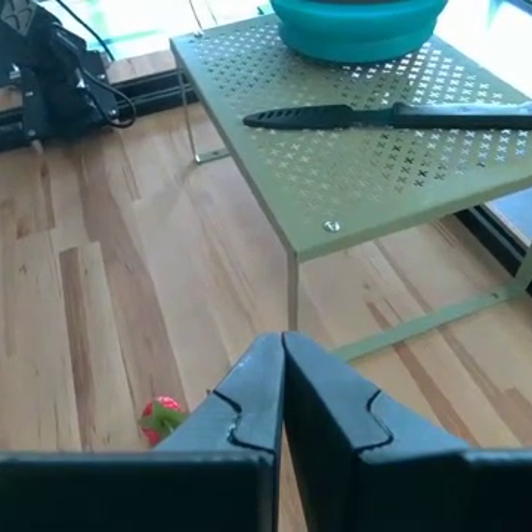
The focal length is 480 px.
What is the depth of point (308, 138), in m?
0.36
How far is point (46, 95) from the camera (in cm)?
62.7
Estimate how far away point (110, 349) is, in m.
0.42
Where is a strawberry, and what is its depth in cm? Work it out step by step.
Position in the image: (161, 418)
Endpoints: (144, 434), (176, 401)
Apparent span = √((176 − 144)² + (434 − 401)²) = 46 px
Real span ≈ 3.5 cm
Distance = focal length × real span ÷ apparent span = 480 × 3.5 ÷ 46 = 36.5 cm
